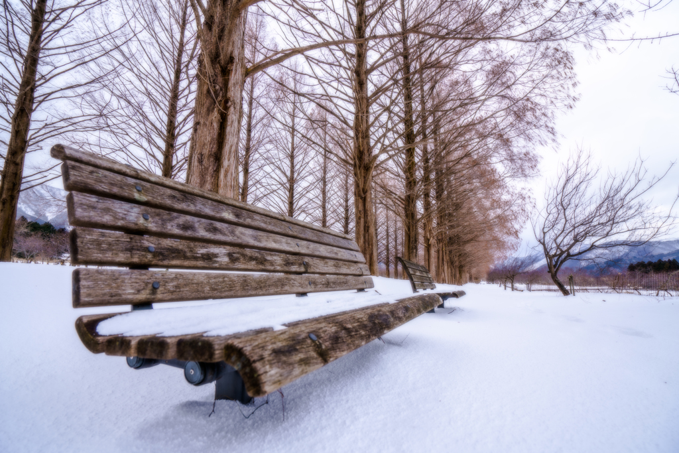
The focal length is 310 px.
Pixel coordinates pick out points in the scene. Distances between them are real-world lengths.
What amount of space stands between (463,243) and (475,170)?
29.0 ft

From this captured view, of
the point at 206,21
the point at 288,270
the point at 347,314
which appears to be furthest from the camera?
the point at 206,21

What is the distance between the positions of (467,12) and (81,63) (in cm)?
663

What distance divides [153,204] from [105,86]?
6585 millimetres

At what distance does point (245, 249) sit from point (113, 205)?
674 mm

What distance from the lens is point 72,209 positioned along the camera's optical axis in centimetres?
98

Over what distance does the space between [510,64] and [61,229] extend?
128 feet

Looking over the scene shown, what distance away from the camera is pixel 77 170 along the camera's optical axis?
1.03 metres

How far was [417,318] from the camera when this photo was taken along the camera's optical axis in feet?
10.7

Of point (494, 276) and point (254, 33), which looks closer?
point (254, 33)

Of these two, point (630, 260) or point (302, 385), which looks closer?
point (302, 385)

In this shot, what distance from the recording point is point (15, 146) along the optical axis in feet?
18.9

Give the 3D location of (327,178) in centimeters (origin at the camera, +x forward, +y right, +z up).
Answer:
(1433, -54, 226)

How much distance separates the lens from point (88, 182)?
41.5 inches

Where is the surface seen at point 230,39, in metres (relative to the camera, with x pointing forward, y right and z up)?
(2.79, -0.99, 1.70)

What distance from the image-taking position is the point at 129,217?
117 cm

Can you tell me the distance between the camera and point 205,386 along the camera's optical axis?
4.72ft

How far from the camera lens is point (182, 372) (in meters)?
1.66

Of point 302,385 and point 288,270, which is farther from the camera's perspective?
point 288,270

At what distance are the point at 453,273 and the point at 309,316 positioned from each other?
21.1 meters

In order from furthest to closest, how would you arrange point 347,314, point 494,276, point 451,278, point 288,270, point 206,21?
1. point 494,276
2. point 451,278
3. point 206,21
4. point 288,270
5. point 347,314

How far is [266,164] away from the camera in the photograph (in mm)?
10711

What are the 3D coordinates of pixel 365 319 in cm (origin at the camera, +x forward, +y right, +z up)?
(117, 10, -35)
